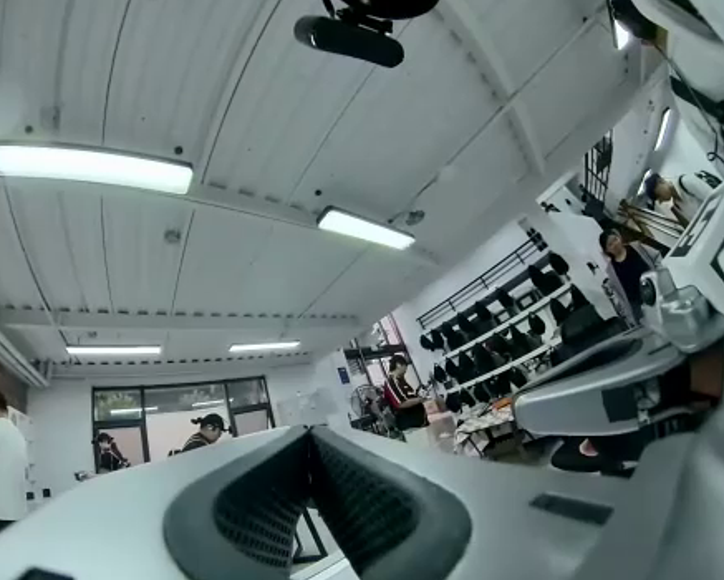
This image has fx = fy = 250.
Range to point <521, 367>?
1) 4.70 meters
2) 0.88 meters
3) 1.54 meters
4) 2.69 meters

4

Point <401, 270> is how far from the camera?
1) 4.04 meters
2) 6.26 meters
3) 2.61 meters

1

I want to know how far point <143, 439> is from the camera.
1) 0.79 meters
2) 0.43 meters
3) 2.68 meters
4) 1.46 meters

3

Based on this photo, what's the distance between point <401, 270> and point <400, 188>?
1) 6.41 meters
2) 3.30 meters
3) 1.70 meters

3

How far does point <400, 188> lie from the point of view of this shot?
1) 4.77 meters
2) 2.53 meters

2

camera-to-point <287, 262> minus camera-to-point <388, 169>?
1) 0.49 meters
2) 0.92 meters
3) 1.70 meters
4) 0.26 meters

1

Please report the distance between the lens and point <502, 391>.
1) 1.33 meters
2) 5.70 meters
3) 2.75 meters

3

